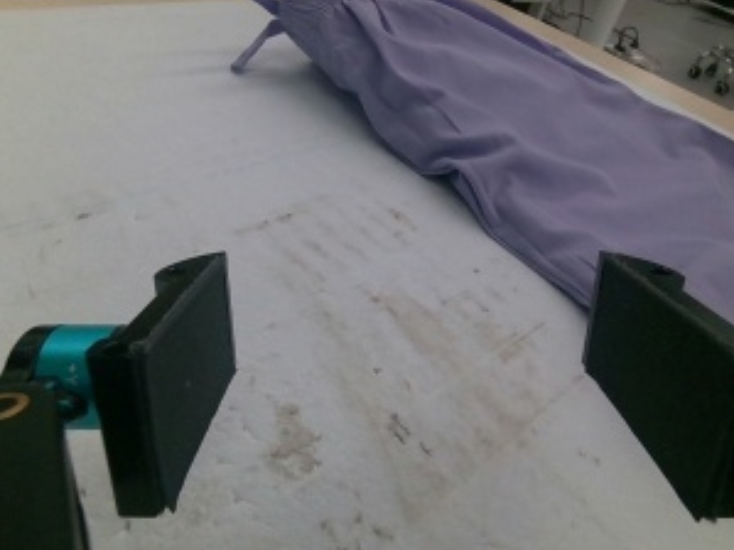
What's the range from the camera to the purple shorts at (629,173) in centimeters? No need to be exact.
Around 30 centimetres.

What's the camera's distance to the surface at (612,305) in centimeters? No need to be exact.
Estimated at 10 centimetres.

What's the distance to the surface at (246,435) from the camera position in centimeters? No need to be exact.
14 centimetres, roughly.

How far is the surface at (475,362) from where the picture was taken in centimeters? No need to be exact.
18 centimetres or so.

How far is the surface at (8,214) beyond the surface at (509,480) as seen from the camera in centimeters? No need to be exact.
Something like 4 centimetres.

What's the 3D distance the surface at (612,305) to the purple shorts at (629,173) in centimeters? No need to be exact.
About 23 centimetres, straight-line.

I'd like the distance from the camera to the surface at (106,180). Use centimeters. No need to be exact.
Around 21 centimetres.

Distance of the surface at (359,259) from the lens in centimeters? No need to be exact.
The depth is 21 centimetres.

